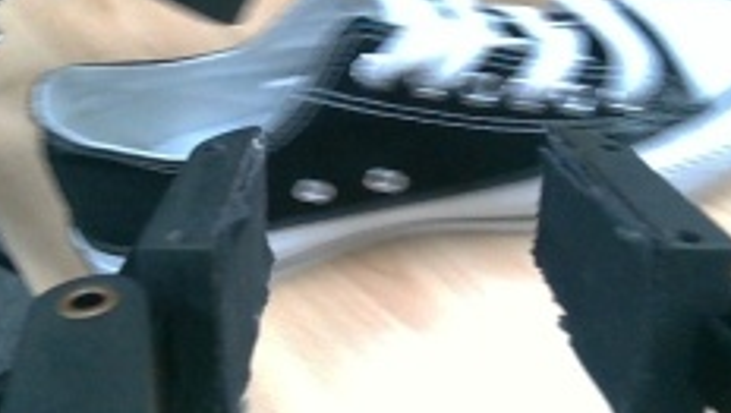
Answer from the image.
the spot at (675,256) distance from lens: 0.071 m
the spot at (622,99) distance from lens: 0.208 m
the spot at (86,174) depth value: 0.198 m
closer one (the spot at (682,313), the spot at (540,288)): The spot at (682,313)
camera-to-spot at (357,209) distance: 0.210 m
straight-line distance the spot at (357,209) to the spot at (682,313): 0.141 m
